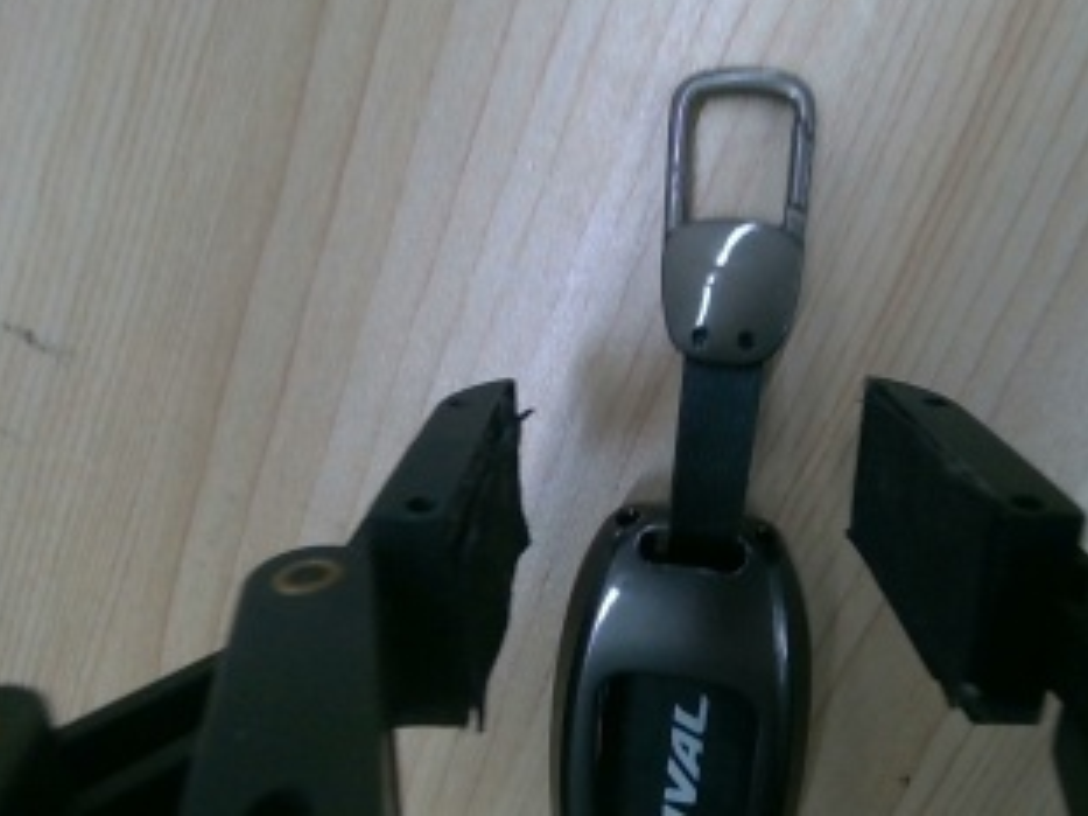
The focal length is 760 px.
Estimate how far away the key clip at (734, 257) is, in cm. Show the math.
True span ≈ 4.4 cm
Endpoints: (728, 363), (745, 66)
Apparent span = √((745 − 728)² + (363 − 66)²) = 297 px
Distance = focal length × true span / apparent span = 760 × 4.4 / 297 = 11.3 cm
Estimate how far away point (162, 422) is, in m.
0.14
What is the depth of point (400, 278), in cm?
13.0
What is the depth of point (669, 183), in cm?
11.7
